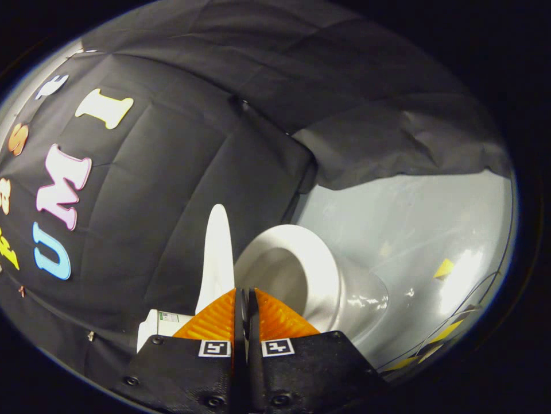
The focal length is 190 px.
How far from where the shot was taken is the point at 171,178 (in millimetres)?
601

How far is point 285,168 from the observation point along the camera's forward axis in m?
0.820

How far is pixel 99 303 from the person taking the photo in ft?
1.765

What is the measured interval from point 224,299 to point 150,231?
0.663 m

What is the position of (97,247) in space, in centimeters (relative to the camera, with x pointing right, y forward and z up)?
(-73.9, 51.1, -19.2)

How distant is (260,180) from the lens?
30.27 inches

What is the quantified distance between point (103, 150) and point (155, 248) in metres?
0.501

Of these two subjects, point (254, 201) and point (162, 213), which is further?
point (254, 201)

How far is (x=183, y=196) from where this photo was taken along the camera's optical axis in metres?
0.633

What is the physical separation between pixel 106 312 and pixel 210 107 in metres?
1.340

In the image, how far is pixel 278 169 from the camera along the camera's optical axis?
802 millimetres

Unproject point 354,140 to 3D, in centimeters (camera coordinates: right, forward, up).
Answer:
(31.2, 64.2, 29.0)

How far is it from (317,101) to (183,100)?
0.500 meters

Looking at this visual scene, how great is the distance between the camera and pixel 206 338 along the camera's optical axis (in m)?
0.064

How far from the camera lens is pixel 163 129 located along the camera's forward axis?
21.62 inches

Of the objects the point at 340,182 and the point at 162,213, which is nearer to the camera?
the point at 162,213
